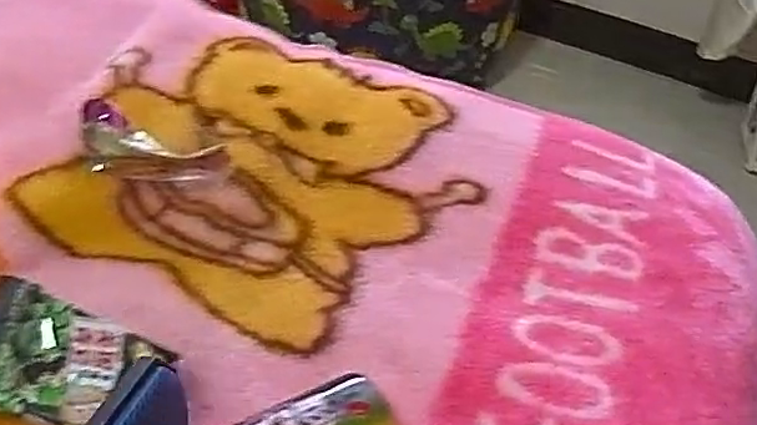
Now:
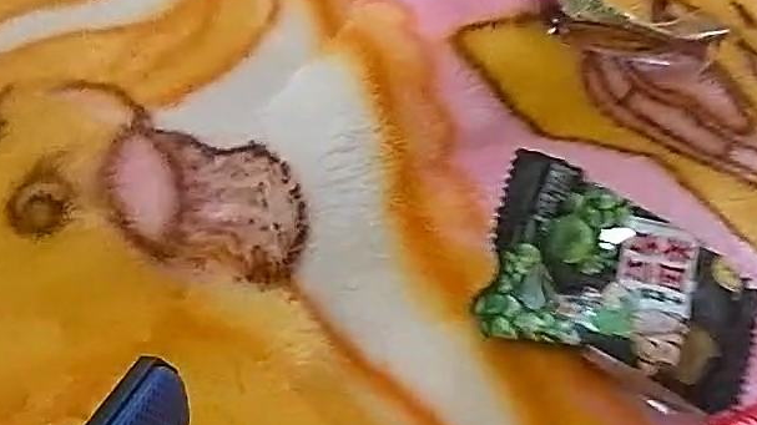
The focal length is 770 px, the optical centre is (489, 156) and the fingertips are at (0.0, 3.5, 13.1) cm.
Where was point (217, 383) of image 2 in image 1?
out of view
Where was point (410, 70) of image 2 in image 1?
out of view
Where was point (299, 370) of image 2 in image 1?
out of view
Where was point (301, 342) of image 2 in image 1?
out of view
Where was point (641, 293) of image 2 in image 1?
[80, 373]
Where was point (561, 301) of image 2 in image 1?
[23, 383]
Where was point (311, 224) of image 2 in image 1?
out of view
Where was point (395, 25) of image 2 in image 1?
out of view
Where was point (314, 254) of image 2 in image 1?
out of view
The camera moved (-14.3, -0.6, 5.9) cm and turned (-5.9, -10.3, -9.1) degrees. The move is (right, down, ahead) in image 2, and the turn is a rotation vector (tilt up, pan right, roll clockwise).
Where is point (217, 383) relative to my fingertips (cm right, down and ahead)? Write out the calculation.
Same point in image 1: out of view, so can't triangulate
Estimated depth ≈ 15.7 cm
Right of the camera ≈ -6.0 cm
Down from the camera ≈ 5.0 cm
From the fingertips = (right, down, depth) - fingertips = (-6.0, 5.0, 15.7) - (0.0, 3.5, 13.1) = (-6.0, 1.5, 2.6) cm
Would closing now pinch that exact spot? no
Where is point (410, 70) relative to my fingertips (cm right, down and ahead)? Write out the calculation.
Same point in image 1: out of view, so can't triangulate
Estimated depth ≈ 24.9 cm
Right of the camera = (x - centre x) · depth / focal length = (410 - 489) · 24.9 / 770 = -2.6 cm
Down from the camera = (y - centre y) · depth / focal length = (70 - 156) · 24.9 / 770 = -2.8 cm
From the fingertips = (right, down, depth) - fingertips = (-2.6, -2.8, 24.9) - (0.0, 3.5, 13.1) = (-2.6, -6.3, 11.8) cm
Would closing now pinch that exact spot? no
